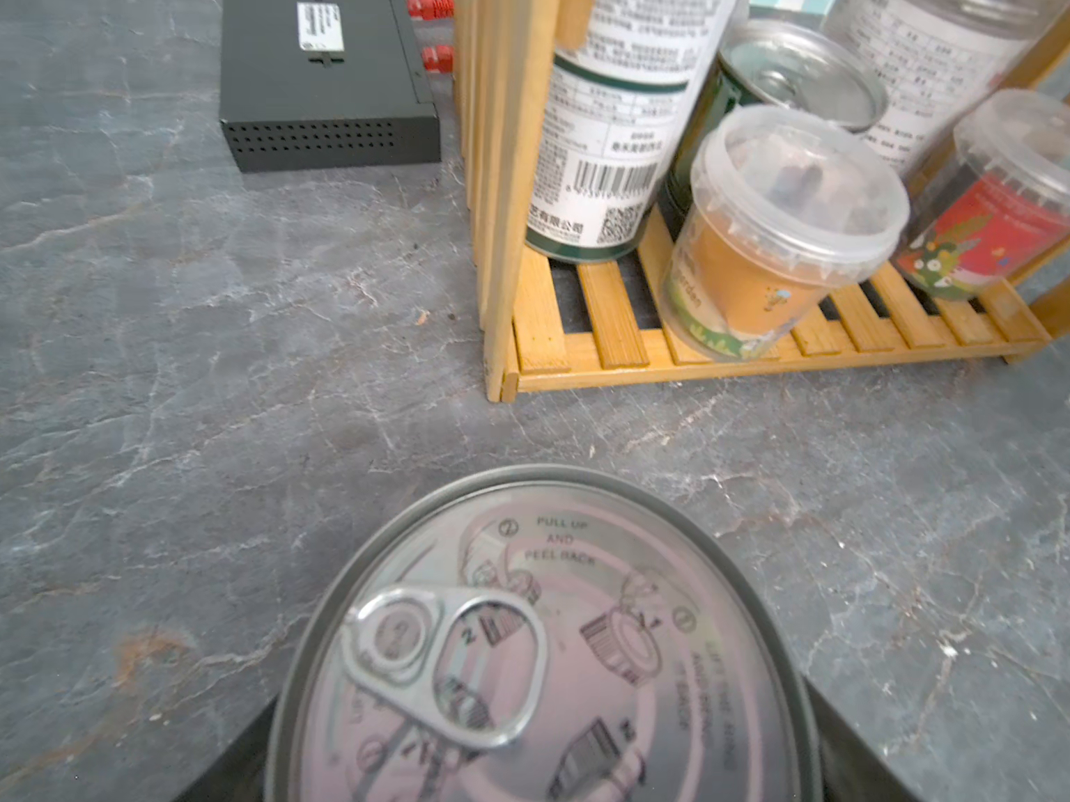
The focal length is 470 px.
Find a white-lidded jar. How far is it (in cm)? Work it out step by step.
Pixel: (781, 178)
Edge pixels: (693, 164), (828, 292)
Size in pixels = sqrt((828 - 693)^2 + (292 - 164)^2) = 186 px
Physical size ≈ 5.7 cm
Distance = focal length * physical size / size in pixels = 470 * 5.7 / 186 = 14.4 cm
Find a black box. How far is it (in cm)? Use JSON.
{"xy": [327, 88], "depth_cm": 23.1}
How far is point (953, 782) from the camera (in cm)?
15.3
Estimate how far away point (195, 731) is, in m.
0.128
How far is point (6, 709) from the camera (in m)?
0.124
